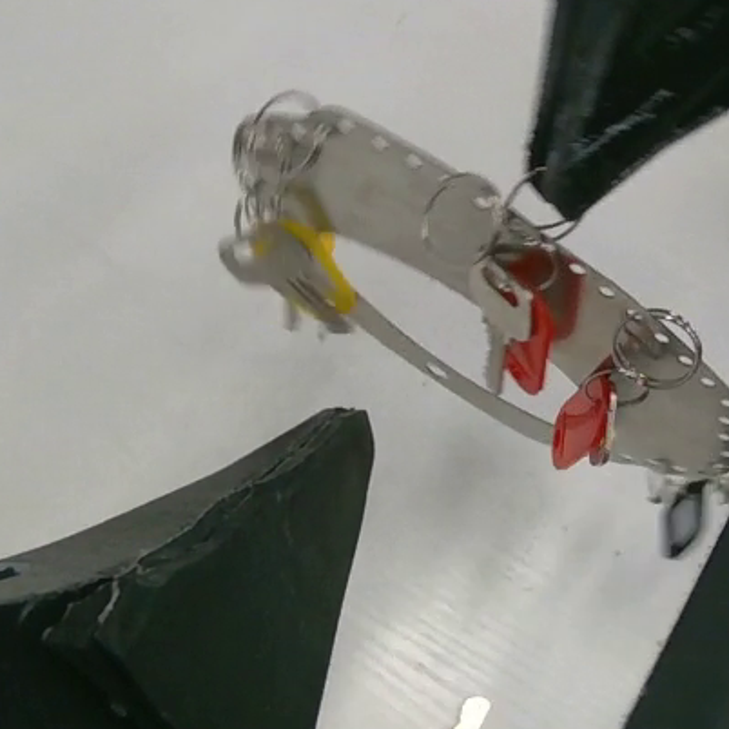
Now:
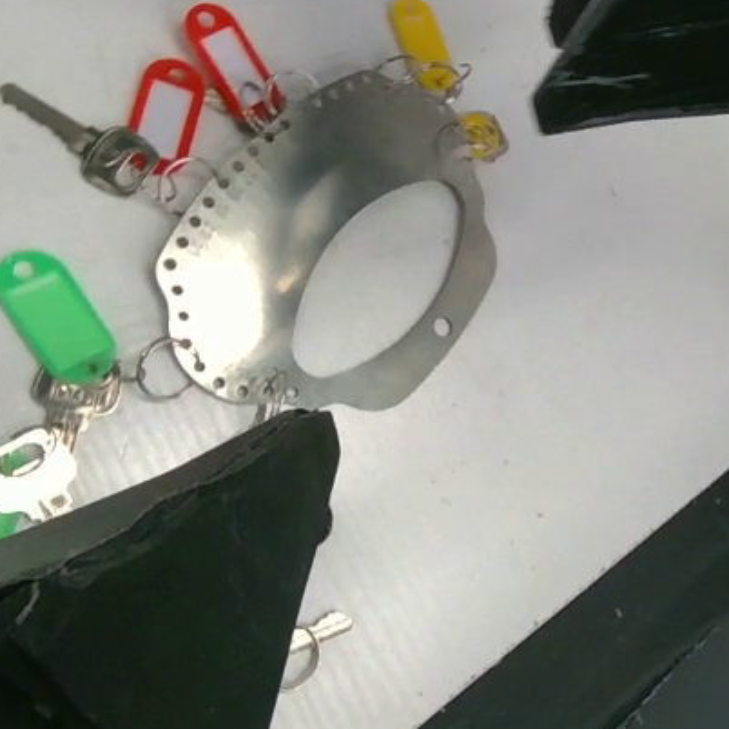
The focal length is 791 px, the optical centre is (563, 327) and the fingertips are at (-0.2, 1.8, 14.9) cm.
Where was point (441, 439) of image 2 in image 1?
[500, 540]
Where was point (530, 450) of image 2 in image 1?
[582, 505]
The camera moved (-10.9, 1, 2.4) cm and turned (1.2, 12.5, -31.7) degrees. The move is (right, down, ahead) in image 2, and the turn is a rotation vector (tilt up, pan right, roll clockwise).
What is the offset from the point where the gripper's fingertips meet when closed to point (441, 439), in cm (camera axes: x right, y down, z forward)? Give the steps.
Same point in image 1: (500, 540)
Lens distortion: small
Without the rotation = (500, 540) rotated by (-1.2, -12.5, 31.7) degrees = (212, 452)
Shift in x = 212 - 441 = -229 px
Pixels from centre = 212 - 563 = -351 px
Depth = (focal length · move right - pixels from centre · move ahead) / shift = (791 · (-10.9) - (-351) · 2.4) / (-229) = (-8621.9 - (-842.4)) / (-229) = -7779.5 / (-229) = 34.0 cm
Right of the camera = (x - centre x) · depth / focal length = (441 - 563) · 34.0 / 791 = -5.2 cm
Down from the camera = (y - centre y) · depth / focal length = (439 - 327) · 34.0 / 791 = 4.8 cm
From the fingertips = (right, down, depth) - fingertips = (-5.2, 4.8, 34.0) - (-0.2, 1.8, 14.9) = (-5.0, 3.0, 19.1) cm
Between the fingers? no
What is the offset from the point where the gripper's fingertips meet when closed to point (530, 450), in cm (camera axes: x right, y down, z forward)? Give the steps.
Same point in image 1: (582, 505)
Lens distortion: small
Without the rotation = (582, 505) rotated by (-1.2, -12.5, 31.7) degrees = (310, 463)
Shift in x = 310 - 530 = -220 px
Pixels from centre = 310 - 563 = -253 px
Depth = (focal length · move right - pixels from centre · move ahead) / shift = (791 · (-10.9) - (-253) · 2.4) / (-220) = (-8621.9 - (-607.2)) / (-220) = -8014.7 / (-220) = 36.4 cm
Right of the camera = (x - centre x) · depth / focal length = (530 - 563) · 36.4 / 791 = -1.5 cm
Down from the camera = (y - centre y) · depth / focal length = (450 - 327) · 36.4 / 791 = 5.7 cm
From the fingertips = (right, down, depth) - fingertips = (-1.5, 5.7, 36.4) - (-0.2, 1.8, 14.9) = (-1.3, 3.9, 21.5) cm
Between the fingers? no
